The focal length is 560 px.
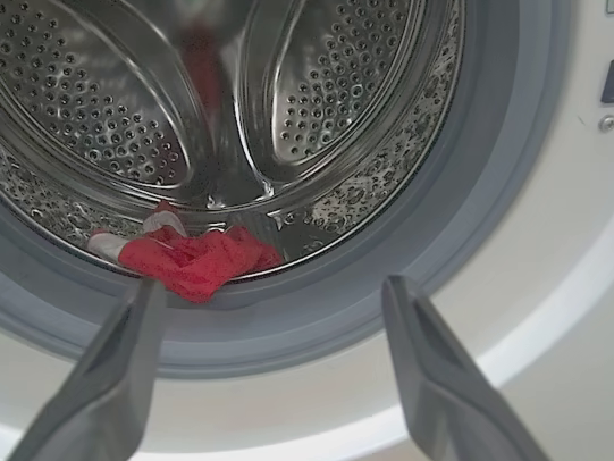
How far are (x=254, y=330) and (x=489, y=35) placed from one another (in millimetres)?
181

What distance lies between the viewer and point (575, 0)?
0.23 meters

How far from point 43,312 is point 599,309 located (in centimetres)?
28.2

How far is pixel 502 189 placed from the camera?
0.26 m

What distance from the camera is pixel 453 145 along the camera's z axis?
0.29 metres

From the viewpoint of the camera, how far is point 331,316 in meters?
0.28

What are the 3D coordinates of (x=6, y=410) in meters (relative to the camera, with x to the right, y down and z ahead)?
(-0.157, 0.094, 0.276)

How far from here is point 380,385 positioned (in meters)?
0.32

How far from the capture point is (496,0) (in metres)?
0.25

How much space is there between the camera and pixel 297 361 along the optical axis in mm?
300

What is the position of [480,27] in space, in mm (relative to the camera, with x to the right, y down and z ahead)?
(80, -93, 260)

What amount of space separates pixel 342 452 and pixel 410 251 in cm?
13.2

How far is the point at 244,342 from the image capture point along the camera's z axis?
288mm

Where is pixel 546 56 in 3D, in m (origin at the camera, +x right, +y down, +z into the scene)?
(0.101, -0.074, 0.240)

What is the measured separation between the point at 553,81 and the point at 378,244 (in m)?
0.11

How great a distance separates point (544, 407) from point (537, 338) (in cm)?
5.8

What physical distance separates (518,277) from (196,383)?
179mm

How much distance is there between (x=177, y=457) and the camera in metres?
0.31
